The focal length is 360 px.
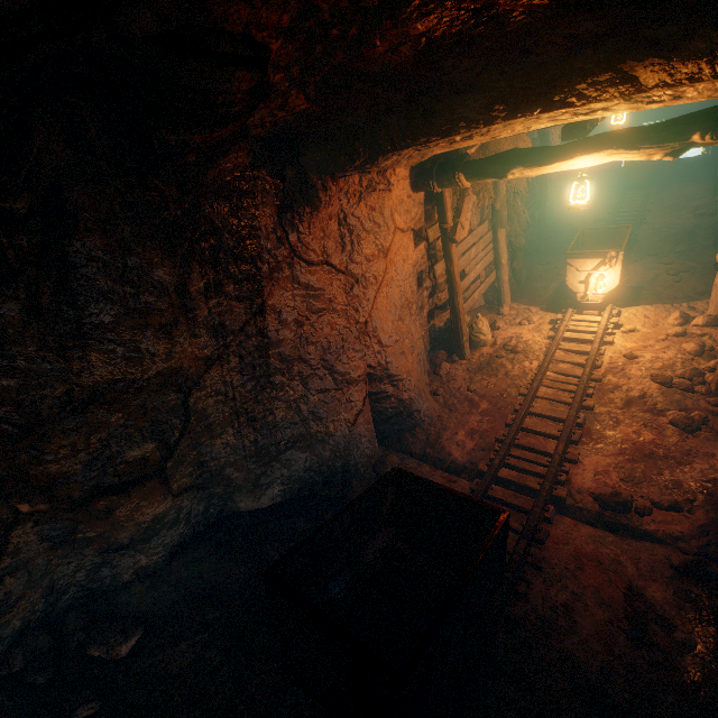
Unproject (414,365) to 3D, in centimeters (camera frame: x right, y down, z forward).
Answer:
(108, 12, 696)

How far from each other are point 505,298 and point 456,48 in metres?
8.13

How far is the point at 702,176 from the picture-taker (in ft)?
45.4

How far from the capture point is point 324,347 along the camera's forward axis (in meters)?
5.25

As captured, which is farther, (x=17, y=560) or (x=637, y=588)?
(x=637, y=588)

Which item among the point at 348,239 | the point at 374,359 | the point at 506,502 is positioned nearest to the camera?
the point at 506,502

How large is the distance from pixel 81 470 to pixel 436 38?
411 cm

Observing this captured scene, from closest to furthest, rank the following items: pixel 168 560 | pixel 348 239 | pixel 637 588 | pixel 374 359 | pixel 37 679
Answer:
pixel 37 679 < pixel 637 588 < pixel 168 560 < pixel 348 239 < pixel 374 359

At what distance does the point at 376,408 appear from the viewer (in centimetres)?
646

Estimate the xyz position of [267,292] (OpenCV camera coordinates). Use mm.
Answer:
(-1114, -813, 4375)

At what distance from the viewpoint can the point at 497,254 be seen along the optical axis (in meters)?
8.84

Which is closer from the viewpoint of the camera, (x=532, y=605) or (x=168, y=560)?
(x=532, y=605)

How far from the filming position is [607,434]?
5586mm

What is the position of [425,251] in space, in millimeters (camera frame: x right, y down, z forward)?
(1324, -2125, 7121)

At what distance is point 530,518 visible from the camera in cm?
440

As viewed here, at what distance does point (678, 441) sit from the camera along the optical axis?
17.1 ft

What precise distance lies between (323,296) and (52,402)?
316 centimetres

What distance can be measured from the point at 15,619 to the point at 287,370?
346 centimetres

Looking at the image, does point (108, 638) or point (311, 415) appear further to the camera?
point (311, 415)

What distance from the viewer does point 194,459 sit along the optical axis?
434 centimetres

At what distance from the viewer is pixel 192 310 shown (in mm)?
3701

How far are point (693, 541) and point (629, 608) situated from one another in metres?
1.39

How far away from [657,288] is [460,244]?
16.7ft
